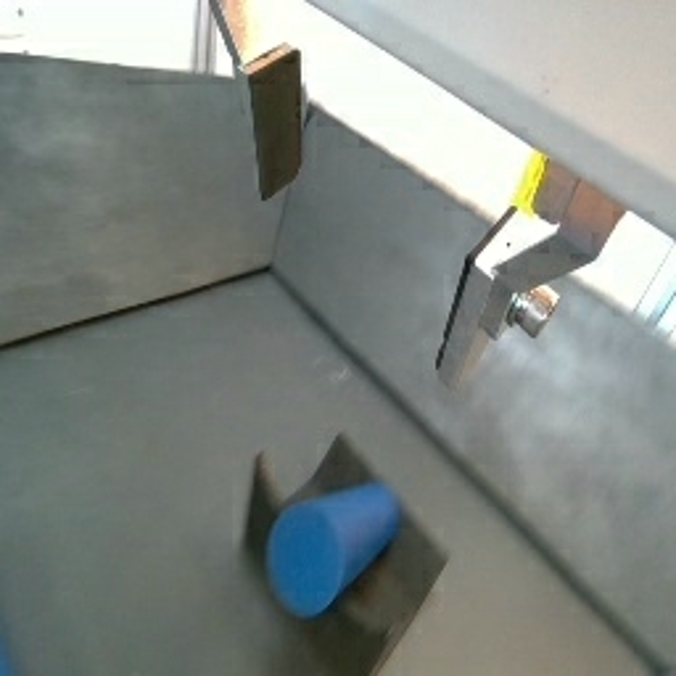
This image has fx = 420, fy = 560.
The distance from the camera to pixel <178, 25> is 89.5 centimetres.
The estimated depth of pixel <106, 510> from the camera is 31.0 centimetres.
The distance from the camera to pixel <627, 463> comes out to 39.0 centimetres.
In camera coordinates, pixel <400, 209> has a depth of 54.8 centimetres.
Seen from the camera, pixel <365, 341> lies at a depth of 51.0 centimetres.
